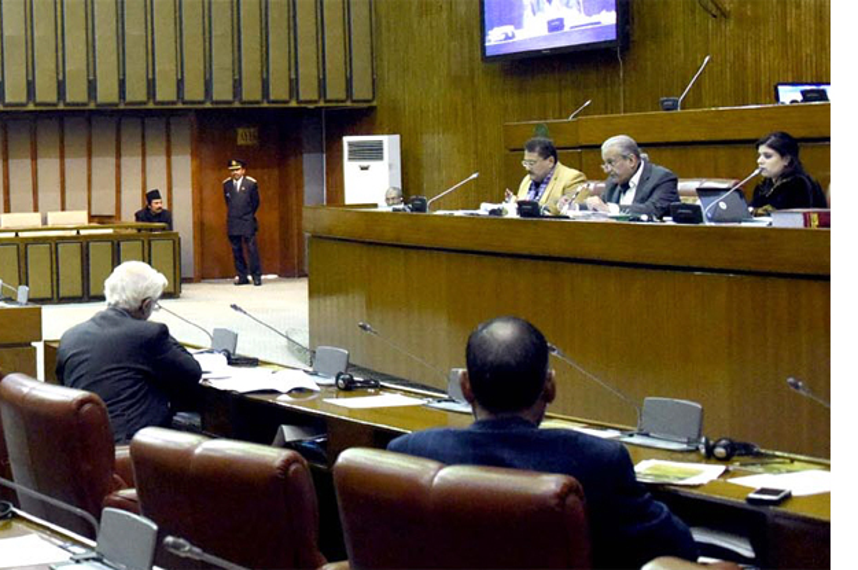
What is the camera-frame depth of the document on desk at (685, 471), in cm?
330.3
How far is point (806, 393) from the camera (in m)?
3.286
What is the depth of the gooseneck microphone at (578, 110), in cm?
1178.5
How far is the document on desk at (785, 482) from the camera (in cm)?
318.0
